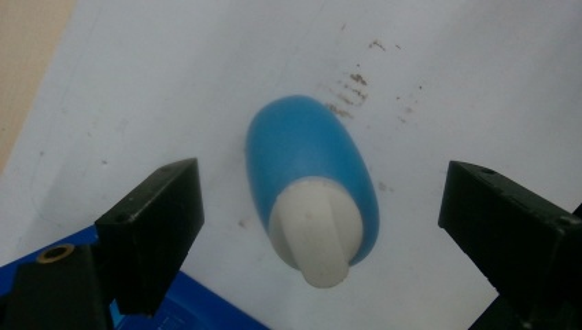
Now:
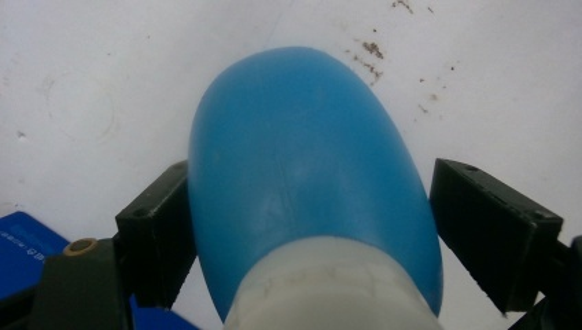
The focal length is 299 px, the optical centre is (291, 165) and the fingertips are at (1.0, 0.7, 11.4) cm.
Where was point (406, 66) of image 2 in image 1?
[385, 89]
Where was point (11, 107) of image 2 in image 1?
[98, 143]
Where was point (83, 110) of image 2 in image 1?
[148, 141]
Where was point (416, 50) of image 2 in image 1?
[391, 76]
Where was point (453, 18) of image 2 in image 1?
[416, 51]
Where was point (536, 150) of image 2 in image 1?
[495, 144]
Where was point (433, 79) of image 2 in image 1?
[406, 96]
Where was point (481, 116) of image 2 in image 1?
[448, 121]
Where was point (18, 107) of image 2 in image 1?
[102, 143]
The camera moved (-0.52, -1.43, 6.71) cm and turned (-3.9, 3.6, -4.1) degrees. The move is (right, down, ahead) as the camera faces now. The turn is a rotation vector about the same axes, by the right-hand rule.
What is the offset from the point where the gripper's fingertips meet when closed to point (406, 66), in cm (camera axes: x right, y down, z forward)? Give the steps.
In image 1: (385, 89)
Lens distortion: small
With the camera's turn undone = (385, 89) rotated by (3.9, -3.6, 4.1) degrees = (372, 75)
Shift in x = 372 − 406 = -34 px
Pixels from centre = 372 − 291 = 81 px
Depth = (focal length × move right − pixels from centre × move ahead) / shift = (299 × (-0.52) − 81 × 6.71) / (-34) = (-155.48 − 543.51) / (-34) = -698.99 / (-34) = 20.6 cm
Right of the camera = (x − centre x) × depth / focal length = (406 − 291) × 20.6 / 299 = 7.9 cm
Down from the camera = (y − centre y) × depth / focal length = (66 − 165) × 20.6 / 299 = -6.8 cm
Offset = (right, down, depth) − fingertips = (7.9, -6.8, 20.6) − (1.0, 0.7, 11.4) = (6.9, -7.5, 9.2) cm
Would the fingertips close on that exact spot? no
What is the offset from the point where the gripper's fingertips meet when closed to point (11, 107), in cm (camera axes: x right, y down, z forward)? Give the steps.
In image 1: (98, 143)
Lens distortion: small
With the camera's turn undone = (98, 143) rotated by (3.9, -3.6, 4.1) degrees = (71, 106)
Shift in x = 71 − 11 = 60 px
Pixels from centre = 71 − 291 = -220 px
Depth = (focal length × move right − pixels from centre × move ahead) / shift = (299 × (-0.52) − (-220) × 6.71) / 60 = (-155.48 − (-1476.2)) / 60 = 1320.72 / 60 = 22.0 cm
Right of the camera ≈ -20.8 cm
Down from the camera ≈ -4.3 cm
Offset = (right, down, depth) − fingertips = (-20.8, -4.3, 22.0) − (1.0, 0.7, 11.4) = (-21.8, -5.0, 10.6) cm
Would the fingertips close on that exact spot? no
